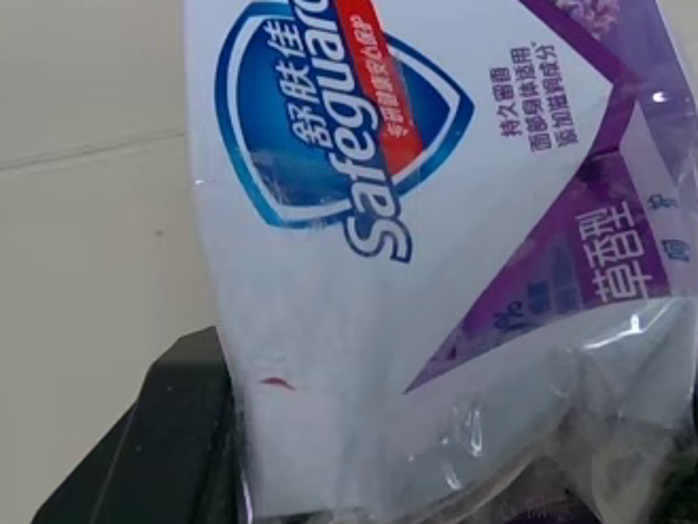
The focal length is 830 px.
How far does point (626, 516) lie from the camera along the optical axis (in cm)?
8.2

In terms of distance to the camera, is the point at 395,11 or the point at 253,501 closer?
the point at 253,501

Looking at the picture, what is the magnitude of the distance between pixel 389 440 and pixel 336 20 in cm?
4.7

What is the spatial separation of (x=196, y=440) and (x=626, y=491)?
4.2 cm

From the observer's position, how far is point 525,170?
0.082m

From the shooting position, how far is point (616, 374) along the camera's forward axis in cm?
7.2

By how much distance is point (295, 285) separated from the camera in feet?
0.248

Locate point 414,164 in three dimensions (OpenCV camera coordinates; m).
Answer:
(0.007, -0.010, 0.083)

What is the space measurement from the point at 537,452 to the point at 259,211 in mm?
34

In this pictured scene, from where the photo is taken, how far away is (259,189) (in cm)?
7.9

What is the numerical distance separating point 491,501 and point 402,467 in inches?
0.53

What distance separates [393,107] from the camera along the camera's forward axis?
0.087 meters

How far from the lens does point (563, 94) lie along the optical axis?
88 mm

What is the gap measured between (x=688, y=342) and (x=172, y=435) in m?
0.045

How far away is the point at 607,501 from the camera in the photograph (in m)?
0.080

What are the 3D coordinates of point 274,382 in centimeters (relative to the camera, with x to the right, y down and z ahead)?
(-0.6, 1.1, 7.2)

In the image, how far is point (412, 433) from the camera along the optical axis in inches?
2.84

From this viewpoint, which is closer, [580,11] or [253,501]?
[253,501]

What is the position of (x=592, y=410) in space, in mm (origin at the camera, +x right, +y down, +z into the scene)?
(21, 13, 72)
